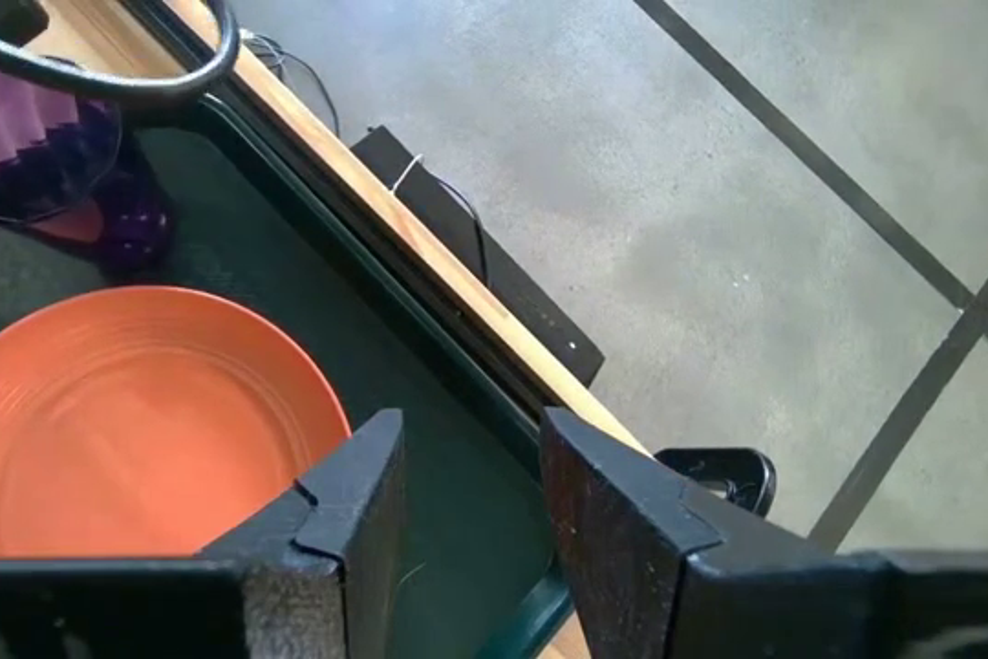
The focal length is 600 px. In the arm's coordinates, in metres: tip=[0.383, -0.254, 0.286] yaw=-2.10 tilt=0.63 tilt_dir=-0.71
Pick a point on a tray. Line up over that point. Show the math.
Tray: at (268, 249)
Going straight down, the gripper lands at: (381, 474)
Offset right in the picture ≈ -0.081 m
Offset up in the picture ≈ 0.148 m
Picture right, in the arm's axes = (cos(yaw), sin(yaw)) = (cos(-2.10), sin(-2.10)) = (-0.505, -0.863)
Picture up, in the arm's axes = (-sin(yaw), cos(yaw)) = (0.863, -0.505)
Move = offset right * picture right + offset up * picture up = -0.081 * (-0.505, -0.863) + 0.148 * (0.863, -0.505) = (0.169, -0.005) m
New position = tip + move = (0.383, -0.254) + (0.169, -0.005) = (0.552, -0.259) m
Distance to move = sqrt(0.169^2 + (-0.005)^2) = 0.169 m
Lined up to begin with (within 0.02 m)? 0.169 >= 0.02, so no
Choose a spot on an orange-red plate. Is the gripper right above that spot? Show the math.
Orange-red plate: at (138, 414)
Going straight down, the gripper lands at: (381, 474)
Offset right in the picture ≈ -0.152 m
Offset up in the picture ≈ 0.034 m
Picture right, in the arm's axes = (cos(yaw), sin(yaw)) = (cos(-2.10), sin(-2.10)) = (-0.505, -0.863)
Picture up, in the arm's axes = (-sin(yaw), cos(yaw)) = (0.863, -0.505)
Move = offset right * picture right + offset up * picture up = -0.152 * (-0.505, -0.863) + 0.034 * (0.863, -0.505) = (0.106, 0.114) m
New position = tip + move = (0.383, -0.254) + (0.106, 0.114) = (0.489, -0.140) m
Distance to move = sqrt(0.106^2 + 0.114^2) = 0.156 m
Lined up (within 0.02 m)? 0.156 >= 0.02, so no
